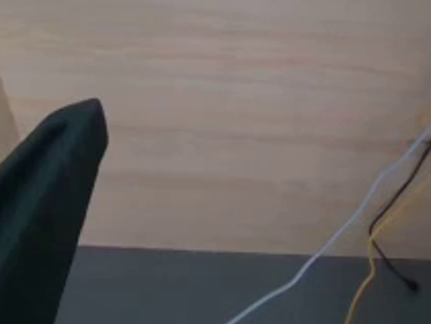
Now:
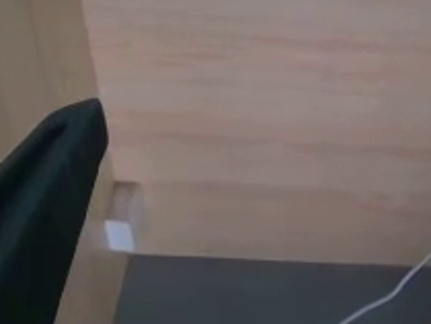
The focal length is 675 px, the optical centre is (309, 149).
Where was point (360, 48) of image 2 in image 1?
[250, 35]
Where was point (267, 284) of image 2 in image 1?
[189, 273]
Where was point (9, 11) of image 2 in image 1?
out of view
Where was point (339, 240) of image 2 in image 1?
[261, 230]
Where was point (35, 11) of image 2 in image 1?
out of view
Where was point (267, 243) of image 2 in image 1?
[190, 232]
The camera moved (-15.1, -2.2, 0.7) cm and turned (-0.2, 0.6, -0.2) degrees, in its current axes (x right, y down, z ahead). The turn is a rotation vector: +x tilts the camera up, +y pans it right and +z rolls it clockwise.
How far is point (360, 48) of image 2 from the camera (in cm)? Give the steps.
Same point in image 1: (250, 35)
Lens distortion: small
Without the rotation = (250, 35) rotated by (0.2, -0.6, 0.2) degrees = (243, 32)
Parallax in x = 243 − 360 = -117 px
Pixels from centre = 243 − 309 = -66 px
Depth = (focal length × move right − pixels from centre × move ahead) / parallax = (675 × (-15.1) − (-66) × 0.7) / (-117) = (-10192.5 − (-46.2)) / (-117) = -10146.3 / (-117) = 86.7 cm
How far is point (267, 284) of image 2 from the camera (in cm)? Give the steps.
Same point in image 1: (189, 273)
Lens distortion: small
Without the rotation = (189, 273) rotated by (0.2, -0.6, 0.2) degrees = (181, 270)
Parallax in x = 181 − 267 = -86 px
Pixels from centre = 181 − 309 = -128 px
Depth = (focal length × move right − pixels from centre × move ahead) / parallax = (675 × (-15.1) − (-128) × 0.7) / (-86) = (-10192.5 − (-89.6)) / (-86) = -10102.9 / (-86) = 117.5 cm
